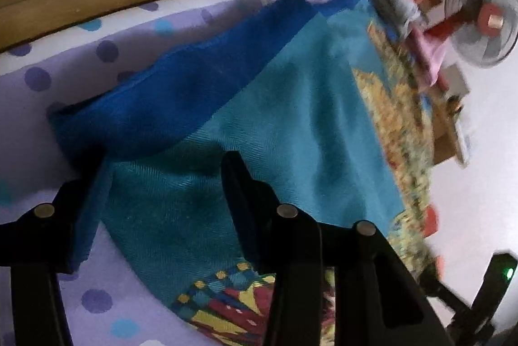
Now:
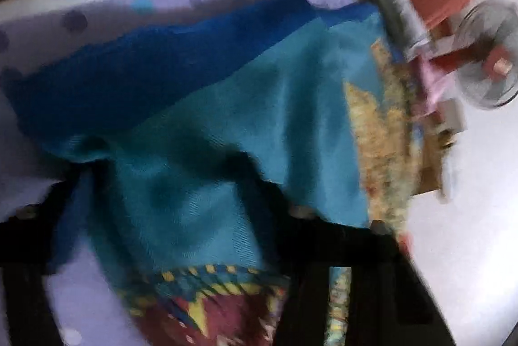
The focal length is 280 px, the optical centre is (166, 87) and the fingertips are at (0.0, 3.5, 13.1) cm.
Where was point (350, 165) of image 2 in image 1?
[372, 142]
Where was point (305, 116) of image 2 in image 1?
[324, 105]
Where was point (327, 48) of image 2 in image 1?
[331, 39]
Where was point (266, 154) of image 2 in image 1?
[297, 146]
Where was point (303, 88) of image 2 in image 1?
[318, 79]
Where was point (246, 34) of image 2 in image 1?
[259, 40]
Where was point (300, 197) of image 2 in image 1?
[335, 179]
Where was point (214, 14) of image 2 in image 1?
[227, 26]
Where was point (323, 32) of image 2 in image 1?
[325, 25]
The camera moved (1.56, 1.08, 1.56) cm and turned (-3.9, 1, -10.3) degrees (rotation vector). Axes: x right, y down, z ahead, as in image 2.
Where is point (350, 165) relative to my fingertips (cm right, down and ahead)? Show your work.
Match in image 1: (372, 142)
Lens distortion: too large to triangulate
Depth ≈ 18.0 cm
Right of the camera ≈ 14.6 cm
Down from the camera ≈ 6.1 cm
Offset = (right, down, depth) − fingertips = (14.6, 6.1, 18.0) − (0.0, 3.5, 13.1) = (14.6, 2.6, 4.9) cm
Between the fingers? no
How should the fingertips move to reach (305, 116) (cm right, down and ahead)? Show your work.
Match in image 1: (324, 105)
Lens distortion: too large to triangulate
Depth ≈ 16.7 cm
Right of the camera ≈ 9.1 cm
Down from the camera ≈ 1.9 cm
Offset = (right, down, depth) − fingertips = (9.1, 1.9, 16.7) − (0.0, 3.5, 13.1) = (9.1, -1.6, 3.6) cm
Between the fingers? no
